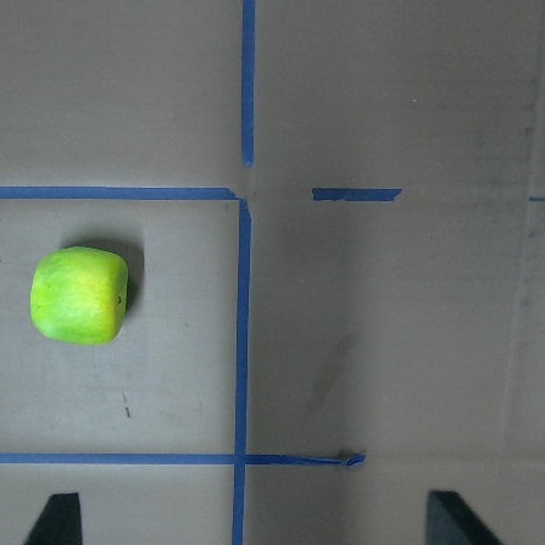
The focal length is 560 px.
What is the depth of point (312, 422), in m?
0.51
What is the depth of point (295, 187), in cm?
46.9
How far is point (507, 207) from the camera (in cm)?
47.2
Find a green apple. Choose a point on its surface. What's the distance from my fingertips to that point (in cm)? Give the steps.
Where the fingertips would meet: at (256, 497), depth ≈ 16.0 cm
Green apple: at (78, 289), depth ≈ 41.8 cm
Ahead = object depth − fingertip depth = 41.8 − 16.0 = 25.8 cm
Right of the fingertips ≈ -11.3 cm
Down from the fingertips ≈ -6.0 cm
Straight-line distance = √(ahead² + right² + down²) = √(25.8² + (-11.3)² + (-6.0)²) = 28.8 cm
